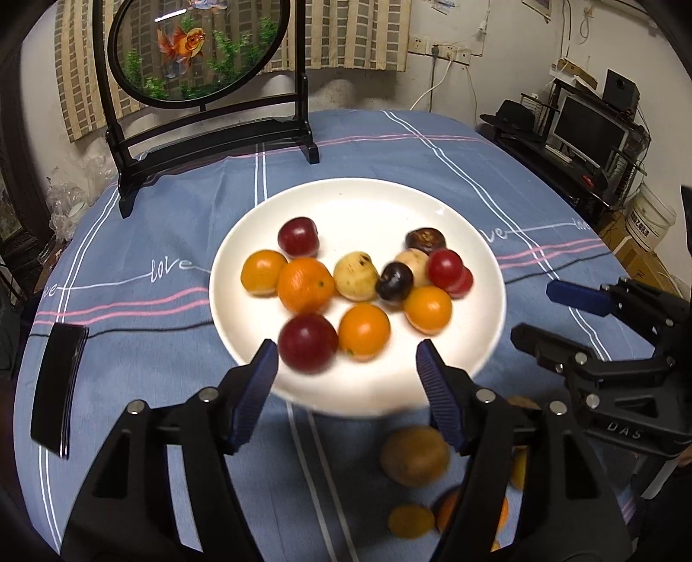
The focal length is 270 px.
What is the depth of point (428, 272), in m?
0.201
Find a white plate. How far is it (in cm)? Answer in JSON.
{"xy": [357, 213], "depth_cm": 29.7}
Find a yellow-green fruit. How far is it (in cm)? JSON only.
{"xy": [414, 457], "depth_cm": 12.5}
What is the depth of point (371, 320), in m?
0.173
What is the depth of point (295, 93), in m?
0.374
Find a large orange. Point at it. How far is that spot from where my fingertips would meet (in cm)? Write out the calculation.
Where the fingertips would meet: at (345, 343), depth ≈ 13.1 cm
Large orange: at (306, 283), depth ≈ 19.2 cm
Forward = object depth - fingertip depth = 19.2 - 13.1 = 6.1 cm
Right of the fingertips ≈ -2.8 cm
Down from the fingertips ≈ -2.8 cm
Total distance = √(forward² + right² + down²) = √(6.1² + (-2.8)² + (-2.8)²) = 7.3 cm
